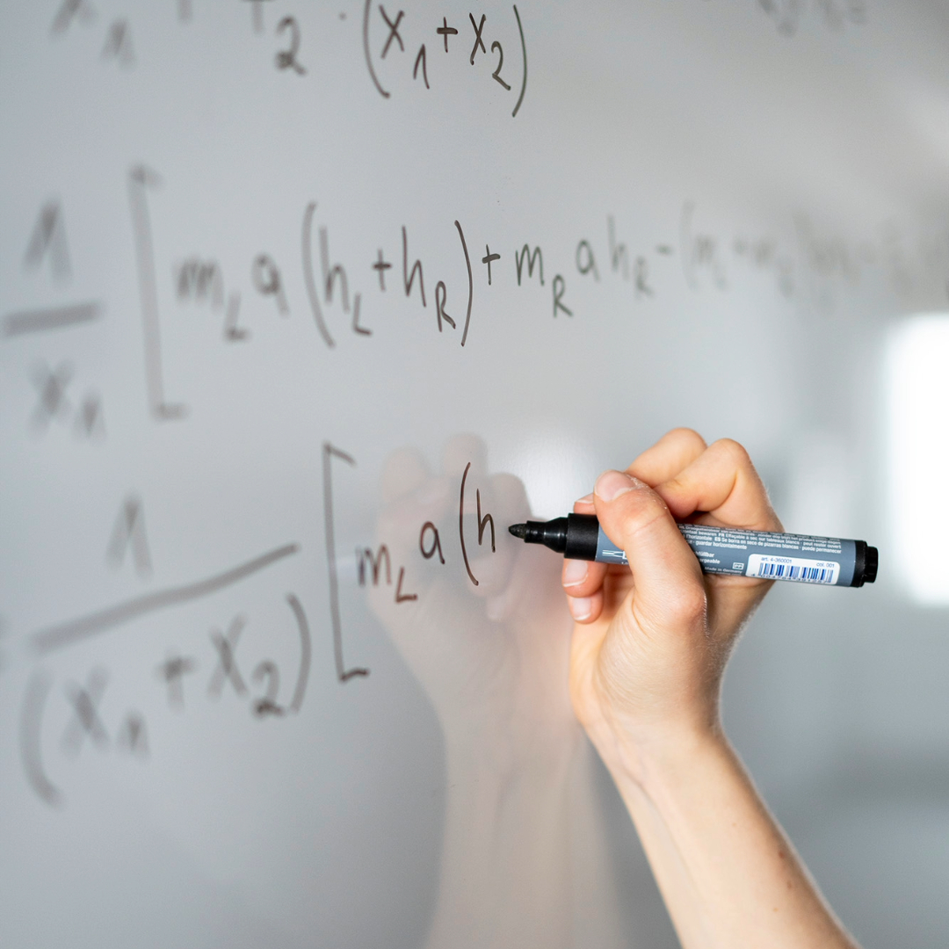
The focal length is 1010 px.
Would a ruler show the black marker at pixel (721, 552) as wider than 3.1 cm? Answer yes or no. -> No.
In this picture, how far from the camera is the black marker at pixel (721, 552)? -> 32.9 cm.
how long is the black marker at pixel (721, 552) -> 12.0 cm.
